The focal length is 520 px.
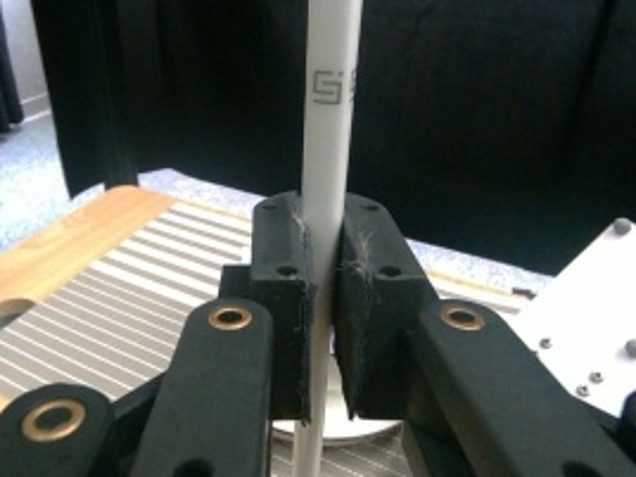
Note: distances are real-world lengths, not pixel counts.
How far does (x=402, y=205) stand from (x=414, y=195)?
4.4cm

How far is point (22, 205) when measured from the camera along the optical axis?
5.733ft

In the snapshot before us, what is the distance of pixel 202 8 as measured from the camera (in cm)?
134.4

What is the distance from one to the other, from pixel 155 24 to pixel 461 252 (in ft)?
3.481

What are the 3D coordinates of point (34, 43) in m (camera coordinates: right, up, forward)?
(-1.343, 0.923, 2.288)

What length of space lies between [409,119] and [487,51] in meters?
0.232

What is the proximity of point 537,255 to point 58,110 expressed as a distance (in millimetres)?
1319

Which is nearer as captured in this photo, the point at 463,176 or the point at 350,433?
the point at 350,433

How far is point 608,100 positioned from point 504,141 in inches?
8.43

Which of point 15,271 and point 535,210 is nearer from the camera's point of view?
point 15,271

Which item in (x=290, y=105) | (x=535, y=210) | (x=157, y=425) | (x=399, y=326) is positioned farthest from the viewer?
(x=290, y=105)

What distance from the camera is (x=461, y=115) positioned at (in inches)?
48.42

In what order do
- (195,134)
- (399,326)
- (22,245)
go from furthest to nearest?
(195,134) > (22,245) > (399,326)

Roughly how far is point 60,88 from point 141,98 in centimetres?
23.1

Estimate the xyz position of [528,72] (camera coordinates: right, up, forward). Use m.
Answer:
(0.446, 0.357, 1.135)

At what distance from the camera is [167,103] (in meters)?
1.532

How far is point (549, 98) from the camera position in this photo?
3.756 ft

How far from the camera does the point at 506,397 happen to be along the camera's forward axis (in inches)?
2.42

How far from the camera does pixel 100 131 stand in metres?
1.420

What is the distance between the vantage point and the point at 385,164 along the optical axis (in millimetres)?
1364

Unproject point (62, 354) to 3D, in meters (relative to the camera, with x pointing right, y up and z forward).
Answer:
(-0.203, -0.093, 0.395)

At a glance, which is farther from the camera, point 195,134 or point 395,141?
point 195,134

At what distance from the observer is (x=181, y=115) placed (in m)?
1.541
